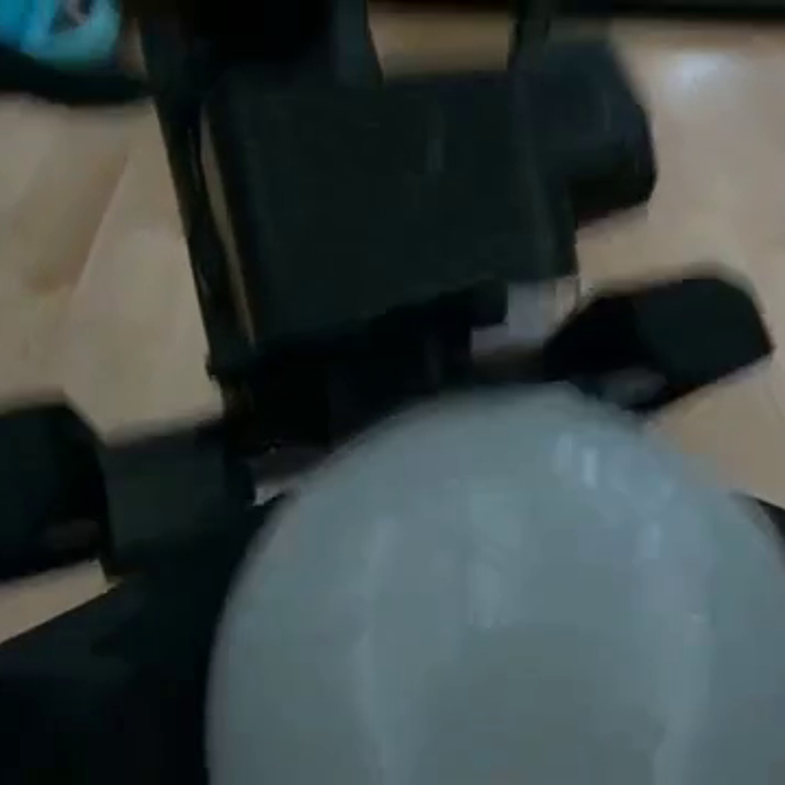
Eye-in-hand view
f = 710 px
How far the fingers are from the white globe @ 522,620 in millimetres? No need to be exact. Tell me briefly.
That's about 44 mm.

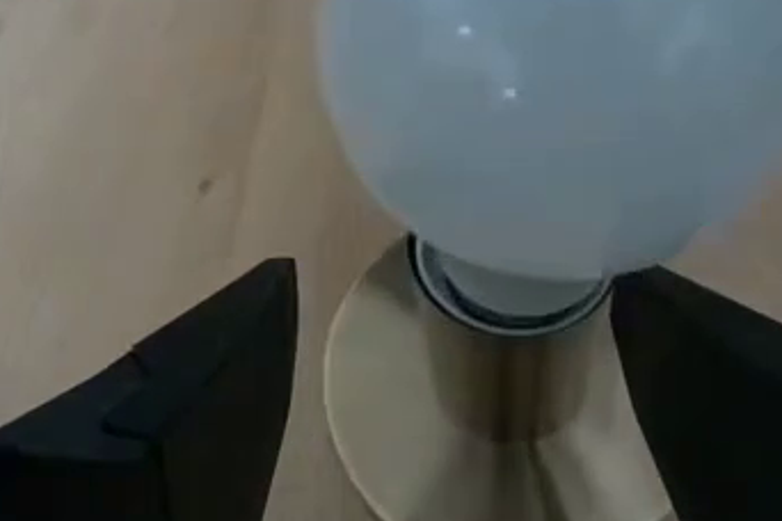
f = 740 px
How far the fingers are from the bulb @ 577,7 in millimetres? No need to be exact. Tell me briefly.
That's about 50 mm.

